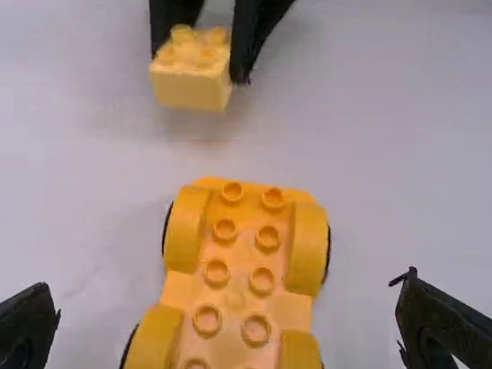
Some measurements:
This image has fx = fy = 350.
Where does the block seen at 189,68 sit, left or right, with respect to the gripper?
Left.
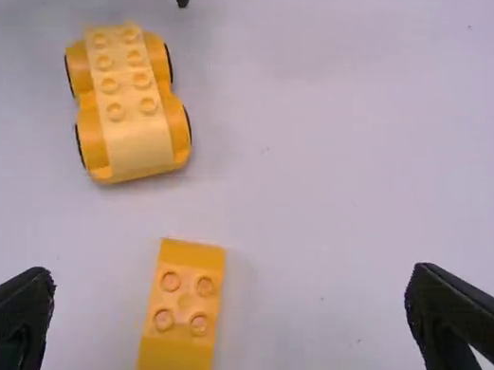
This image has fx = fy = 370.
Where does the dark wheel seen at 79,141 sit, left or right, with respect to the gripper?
Left.
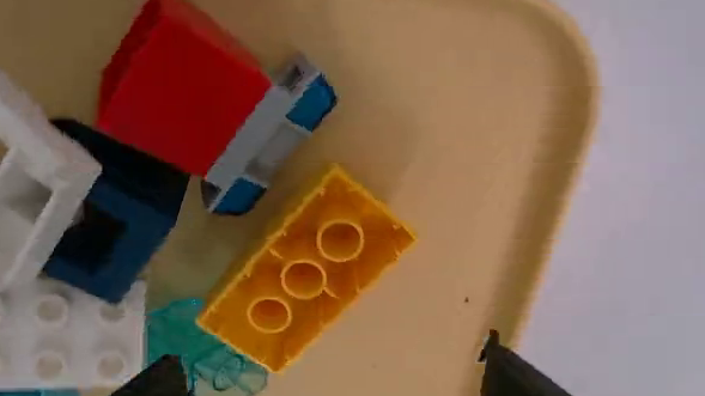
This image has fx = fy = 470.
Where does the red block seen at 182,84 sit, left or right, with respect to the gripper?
Left.
